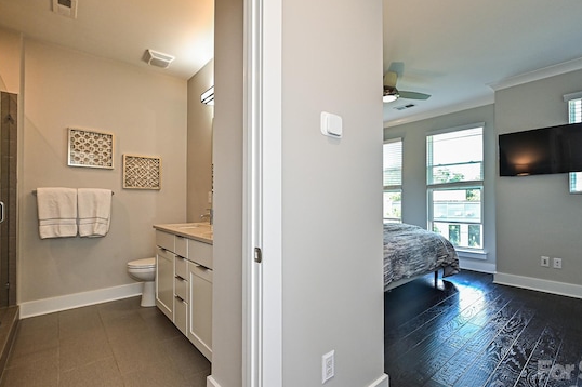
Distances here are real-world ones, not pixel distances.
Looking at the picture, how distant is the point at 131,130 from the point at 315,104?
116 inches

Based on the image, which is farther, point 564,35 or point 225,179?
point 564,35

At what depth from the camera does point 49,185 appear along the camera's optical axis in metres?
3.06

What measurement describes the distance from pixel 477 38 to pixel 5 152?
4529 millimetres

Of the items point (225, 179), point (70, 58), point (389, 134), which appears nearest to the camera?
point (225, 179)

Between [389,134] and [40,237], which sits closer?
[40,237]

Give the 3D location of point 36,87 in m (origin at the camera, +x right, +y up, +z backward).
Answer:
(-2.45, 1.03, -2.99)

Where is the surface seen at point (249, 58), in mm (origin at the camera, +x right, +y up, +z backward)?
(-158, 523, -1168)

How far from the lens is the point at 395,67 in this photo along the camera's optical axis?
3.39 m

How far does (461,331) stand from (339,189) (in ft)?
6.29

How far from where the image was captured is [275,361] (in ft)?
3.77

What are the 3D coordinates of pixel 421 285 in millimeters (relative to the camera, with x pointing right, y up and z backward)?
(1662, -1173, -3722)

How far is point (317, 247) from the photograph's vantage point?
1.31 m

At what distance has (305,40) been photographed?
1.28 metres

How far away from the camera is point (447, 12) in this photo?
2.47 metres

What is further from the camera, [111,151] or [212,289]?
[111,151]

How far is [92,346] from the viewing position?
2.29m

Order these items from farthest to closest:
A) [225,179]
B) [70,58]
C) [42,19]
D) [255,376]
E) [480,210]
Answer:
[480,210] > [70,58] > [42,19] > [225,179] > [255,376]

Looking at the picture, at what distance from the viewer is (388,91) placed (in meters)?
3.32

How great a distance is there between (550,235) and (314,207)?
3.62 m

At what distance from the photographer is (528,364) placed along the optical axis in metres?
1.88

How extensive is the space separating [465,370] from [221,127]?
2.11m

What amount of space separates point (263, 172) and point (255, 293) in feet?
1.51
